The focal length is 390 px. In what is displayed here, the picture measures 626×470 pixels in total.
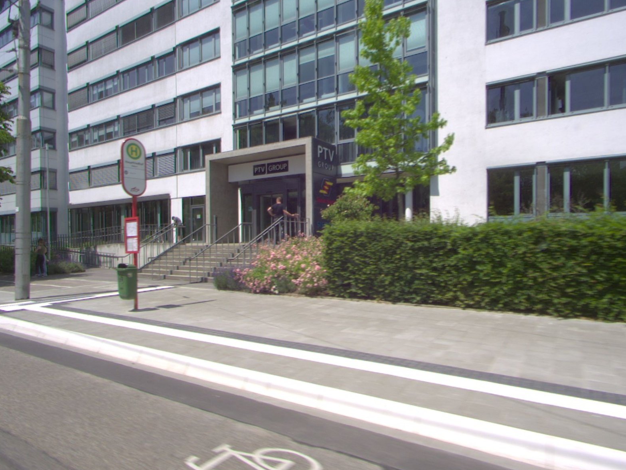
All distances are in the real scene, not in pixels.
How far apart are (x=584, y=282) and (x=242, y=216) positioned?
15.8 metres

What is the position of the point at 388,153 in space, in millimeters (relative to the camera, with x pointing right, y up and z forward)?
(1900, 1965, 9897)

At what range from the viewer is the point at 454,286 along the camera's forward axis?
26.7ft

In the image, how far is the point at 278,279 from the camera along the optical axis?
34.3ft

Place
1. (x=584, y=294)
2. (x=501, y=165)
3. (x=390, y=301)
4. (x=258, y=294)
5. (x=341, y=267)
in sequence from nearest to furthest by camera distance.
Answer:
(x=584, y=294) → (x=390, y=301) → (x=341, y=267) → (x=258, y=294) → (x=501, y=165)

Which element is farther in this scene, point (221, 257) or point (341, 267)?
point (221, 257)

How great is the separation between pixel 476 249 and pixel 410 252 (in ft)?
4.48

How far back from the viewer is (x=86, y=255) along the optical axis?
76.8 ft

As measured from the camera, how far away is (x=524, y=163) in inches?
563

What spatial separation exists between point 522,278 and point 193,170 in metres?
21.3

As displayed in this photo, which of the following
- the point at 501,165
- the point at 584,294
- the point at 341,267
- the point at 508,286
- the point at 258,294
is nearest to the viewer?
the point at 584,294

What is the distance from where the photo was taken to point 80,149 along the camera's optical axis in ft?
106

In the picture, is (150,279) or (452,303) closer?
(452,303)

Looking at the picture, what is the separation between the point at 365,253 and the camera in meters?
9.07

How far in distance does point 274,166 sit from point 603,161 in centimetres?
1309

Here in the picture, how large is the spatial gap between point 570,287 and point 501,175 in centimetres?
1215

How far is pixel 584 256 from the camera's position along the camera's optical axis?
22.0 ft

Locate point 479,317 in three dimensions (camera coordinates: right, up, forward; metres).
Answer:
(3.09, -1.46, 7.17)

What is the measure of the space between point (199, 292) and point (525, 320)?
8.11 meters

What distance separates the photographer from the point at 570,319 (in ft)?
22.4

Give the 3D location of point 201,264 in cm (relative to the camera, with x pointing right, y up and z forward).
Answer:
(-440, -112, 1562)

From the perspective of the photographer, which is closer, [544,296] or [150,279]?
[544,296]

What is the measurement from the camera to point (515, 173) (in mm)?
14458
